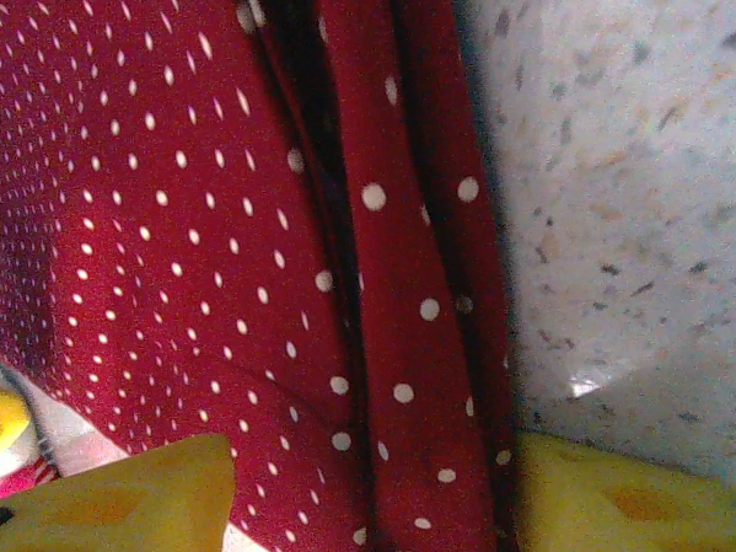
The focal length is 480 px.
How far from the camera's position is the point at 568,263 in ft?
0.239

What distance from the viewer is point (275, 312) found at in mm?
104

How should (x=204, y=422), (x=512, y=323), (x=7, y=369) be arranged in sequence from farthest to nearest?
(x=7, y=369) → (x=204, y=422) → (x=512, y=323)

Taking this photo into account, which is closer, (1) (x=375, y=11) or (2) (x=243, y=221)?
(1) (x=375, y=11)

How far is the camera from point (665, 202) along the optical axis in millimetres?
62

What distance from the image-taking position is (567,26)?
62 millimetres

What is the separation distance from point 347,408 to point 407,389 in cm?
2.3

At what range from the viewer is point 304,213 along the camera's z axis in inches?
3.49

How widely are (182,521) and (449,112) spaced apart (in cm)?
7.0

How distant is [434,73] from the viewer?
0.068m

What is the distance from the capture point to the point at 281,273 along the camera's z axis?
9.8cm

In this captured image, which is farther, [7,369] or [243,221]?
[7,369]

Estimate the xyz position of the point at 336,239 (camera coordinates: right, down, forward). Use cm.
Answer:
(-0.6, -0.7, 9.1)

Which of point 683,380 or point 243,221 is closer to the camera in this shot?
point 683,380

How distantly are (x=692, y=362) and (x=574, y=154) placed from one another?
0.033m

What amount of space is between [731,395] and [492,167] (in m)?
0.046

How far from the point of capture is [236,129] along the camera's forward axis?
3.73 inches

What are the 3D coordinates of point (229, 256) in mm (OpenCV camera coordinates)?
(-32, -5, 110)

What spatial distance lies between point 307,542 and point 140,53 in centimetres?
12.3

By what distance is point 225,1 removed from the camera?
84 mm

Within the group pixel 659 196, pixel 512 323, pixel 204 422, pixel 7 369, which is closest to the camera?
pixel 659 196

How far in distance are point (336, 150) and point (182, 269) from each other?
6.4 centimetres

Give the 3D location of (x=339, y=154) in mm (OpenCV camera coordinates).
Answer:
(-5, -21, 85)
